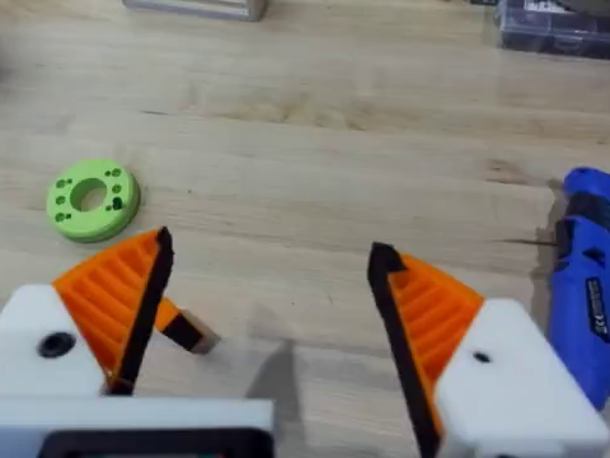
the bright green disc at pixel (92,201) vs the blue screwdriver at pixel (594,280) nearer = blue screwdriver
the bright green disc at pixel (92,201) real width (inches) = 3.5
